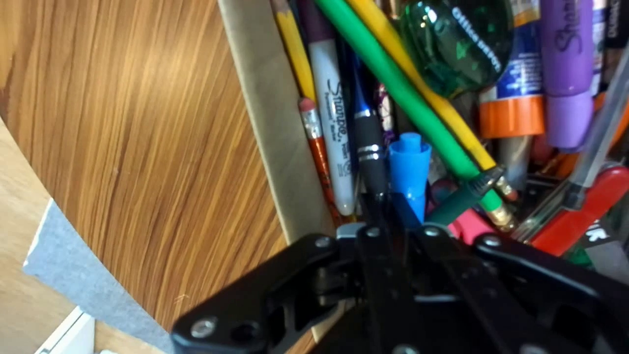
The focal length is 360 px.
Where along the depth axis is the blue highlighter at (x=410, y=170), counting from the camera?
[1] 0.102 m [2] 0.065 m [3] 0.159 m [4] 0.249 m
[3] 0.159 m
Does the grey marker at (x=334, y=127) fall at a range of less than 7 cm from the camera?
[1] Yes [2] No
[2] No
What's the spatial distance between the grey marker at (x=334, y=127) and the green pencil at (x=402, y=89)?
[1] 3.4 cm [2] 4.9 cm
[1] 3.4 cm
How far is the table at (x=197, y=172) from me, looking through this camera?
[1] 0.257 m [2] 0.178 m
[1] 0.257 m
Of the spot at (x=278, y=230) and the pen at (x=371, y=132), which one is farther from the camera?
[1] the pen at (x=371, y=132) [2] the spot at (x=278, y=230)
[2] the spot at (x=278, y=230)
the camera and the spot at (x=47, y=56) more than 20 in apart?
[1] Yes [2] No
[2] No
